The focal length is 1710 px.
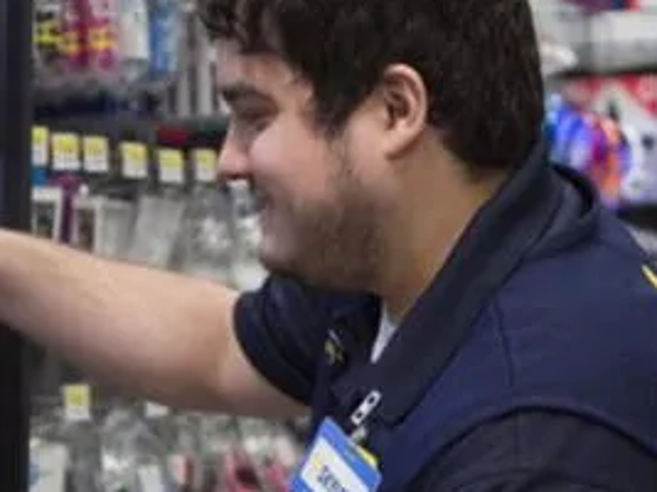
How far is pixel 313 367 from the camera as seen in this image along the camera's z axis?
2099 mm

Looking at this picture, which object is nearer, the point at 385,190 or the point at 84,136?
the point at 385,190

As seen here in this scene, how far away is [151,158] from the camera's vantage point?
323 centimetres

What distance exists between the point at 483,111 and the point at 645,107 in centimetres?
423

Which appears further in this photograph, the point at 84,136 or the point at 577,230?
the point at 84,136

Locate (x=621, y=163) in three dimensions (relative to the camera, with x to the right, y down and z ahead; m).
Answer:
(0.92, -0.26, 5.41)

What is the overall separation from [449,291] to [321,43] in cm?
25

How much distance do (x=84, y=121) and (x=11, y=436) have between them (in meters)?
1.12

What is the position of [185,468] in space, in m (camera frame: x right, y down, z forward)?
(-0.27, 0.43, 3.27)

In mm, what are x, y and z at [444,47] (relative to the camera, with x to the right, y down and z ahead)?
(102, -174, 1510)

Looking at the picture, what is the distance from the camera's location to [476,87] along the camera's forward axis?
5.00ft

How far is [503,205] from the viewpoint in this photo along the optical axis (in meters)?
1.56

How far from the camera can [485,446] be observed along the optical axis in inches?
53.9

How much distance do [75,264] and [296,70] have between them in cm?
73

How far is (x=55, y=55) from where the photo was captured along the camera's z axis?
2955 millimetres

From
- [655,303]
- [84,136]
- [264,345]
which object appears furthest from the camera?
[84,136]

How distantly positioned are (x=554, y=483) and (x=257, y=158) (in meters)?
0.44

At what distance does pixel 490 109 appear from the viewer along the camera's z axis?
154 centimetres

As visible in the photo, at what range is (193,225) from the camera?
3.41 m

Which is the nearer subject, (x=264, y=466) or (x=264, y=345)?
(x=264, y=345)

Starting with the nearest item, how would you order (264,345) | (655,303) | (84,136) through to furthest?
(655,303)
(264,345)
(84,136)

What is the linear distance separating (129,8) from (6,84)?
0.85 metres

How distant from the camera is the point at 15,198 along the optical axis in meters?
2.25
